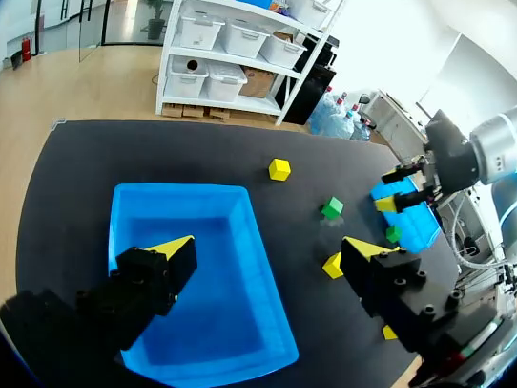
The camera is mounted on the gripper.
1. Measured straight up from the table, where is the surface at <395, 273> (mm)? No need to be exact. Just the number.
226
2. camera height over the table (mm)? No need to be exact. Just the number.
274
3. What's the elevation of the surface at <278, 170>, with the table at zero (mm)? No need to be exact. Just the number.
25
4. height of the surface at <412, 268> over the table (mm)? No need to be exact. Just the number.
231
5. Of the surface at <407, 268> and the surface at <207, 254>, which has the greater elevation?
surface at <407, 268>
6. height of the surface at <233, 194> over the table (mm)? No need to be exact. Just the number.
63
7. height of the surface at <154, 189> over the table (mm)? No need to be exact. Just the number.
70
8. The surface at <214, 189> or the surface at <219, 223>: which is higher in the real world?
surface at <214, 189>
